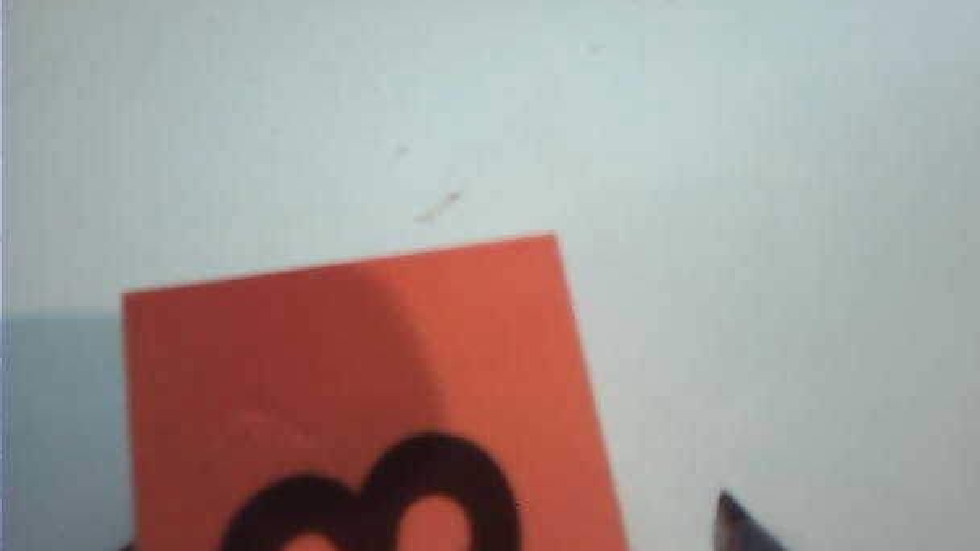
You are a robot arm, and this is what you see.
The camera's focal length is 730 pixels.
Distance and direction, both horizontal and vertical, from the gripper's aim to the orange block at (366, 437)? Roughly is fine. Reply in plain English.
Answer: For a straight-on approach to the orange block at (366, 437), shift the end effector 9 mm to the left and 20 mm up.
